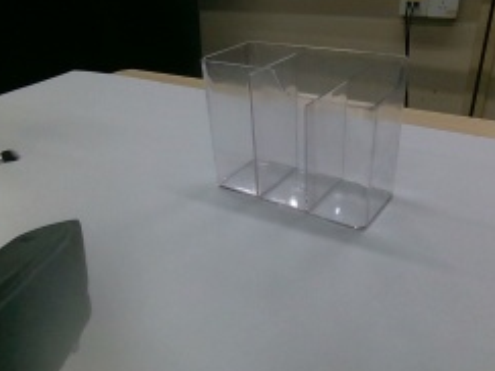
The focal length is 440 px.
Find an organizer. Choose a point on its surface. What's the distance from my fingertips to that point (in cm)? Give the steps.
Where the fingertips would meet: pixel (297, 230), depth ~ 11.2 cm
Organizer: pixel (304, 135), depth ~ 28.0 cm
Ahead = object depth - fingertip depth = 28.0 - 11.2 = 16.8 cm
Right of the fingertips ~ 1.8 cm
Down from the fingertips ~ -5.0 cm
Straight-line distance = sqrt(ahead**2 + right**2 + down**2) = sqrt(16.8**2 + 1.8**2 + (-5.0)**2) = 17.6 cm
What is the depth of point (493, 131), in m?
0.46
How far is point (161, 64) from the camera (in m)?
1.31
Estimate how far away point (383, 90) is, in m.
0.29
